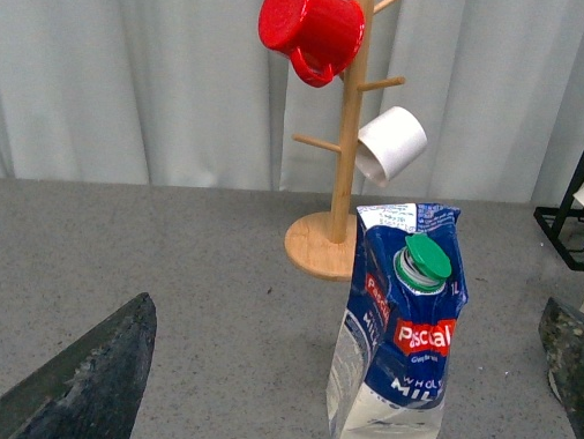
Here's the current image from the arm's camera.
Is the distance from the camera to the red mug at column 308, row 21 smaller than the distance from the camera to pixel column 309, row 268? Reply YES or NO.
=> YES
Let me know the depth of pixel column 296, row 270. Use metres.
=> 0.55 m
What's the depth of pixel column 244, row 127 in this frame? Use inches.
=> 25 in
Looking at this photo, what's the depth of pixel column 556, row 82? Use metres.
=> 0.61 m
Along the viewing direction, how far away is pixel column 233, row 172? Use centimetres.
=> 69 cm
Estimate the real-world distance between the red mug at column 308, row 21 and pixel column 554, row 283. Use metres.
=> 0.43 m
